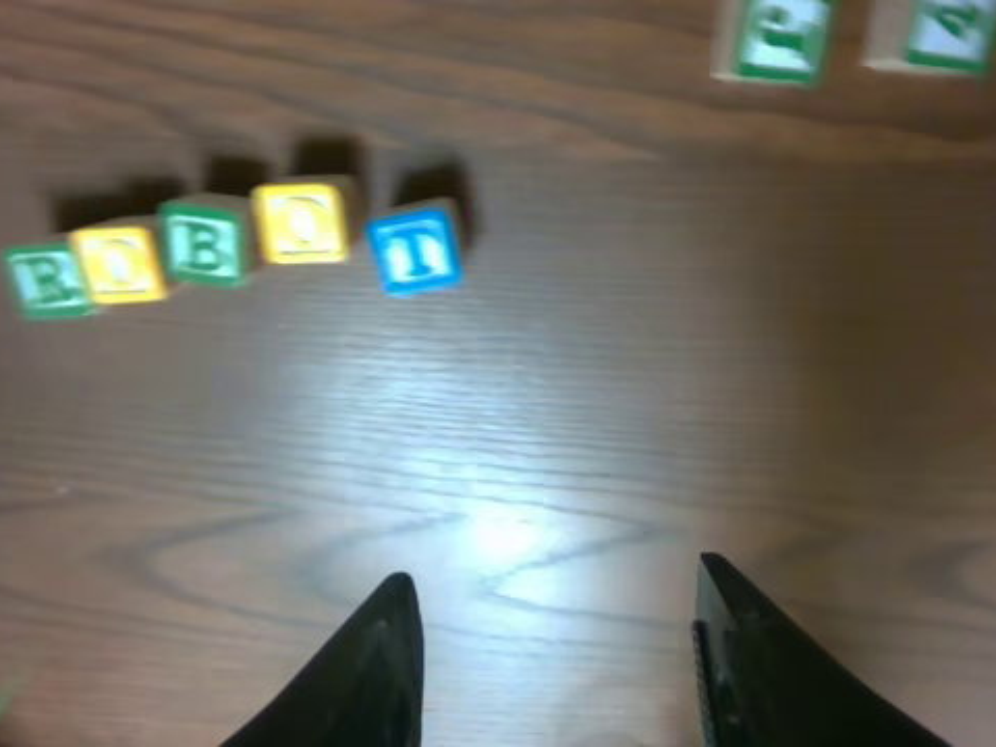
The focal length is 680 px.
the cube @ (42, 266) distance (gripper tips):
0.273 m.
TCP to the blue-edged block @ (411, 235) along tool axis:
0.185 m.
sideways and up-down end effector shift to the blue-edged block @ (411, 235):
Left by 0.049 m; up by 0.011 m.
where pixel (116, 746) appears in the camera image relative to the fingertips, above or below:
Below.
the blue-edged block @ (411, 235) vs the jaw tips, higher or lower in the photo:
Higher.
